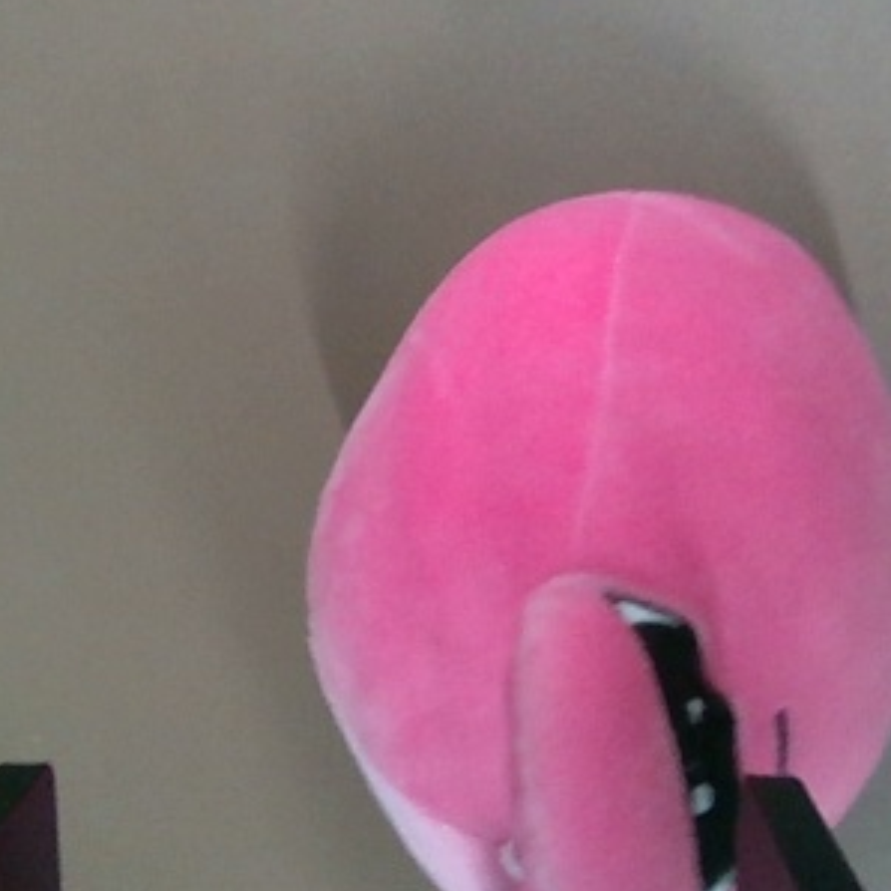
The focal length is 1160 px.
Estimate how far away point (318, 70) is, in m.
0.335
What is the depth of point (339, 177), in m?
0.344
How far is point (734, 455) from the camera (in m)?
0.224
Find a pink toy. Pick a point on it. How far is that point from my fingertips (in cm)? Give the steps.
Where the fingertips would meet: pixel (399, 845), depth: about 16.4 cm
Pink toy: pixel (620, 521), depth: about 21.5 cm
Forward = object depth - fingertip depth = 21.5 - 16.4 = 5.1 cm
Right of the fingertips: about 3.8 cm
Down from the fingertips: about -4.1 cm
Straight-line distance = sqrt(forward^2 + right^2 + down^2) = sqrt(5.1^2 + 3.8^2 + (-4.1)^2) = 7.6 cm
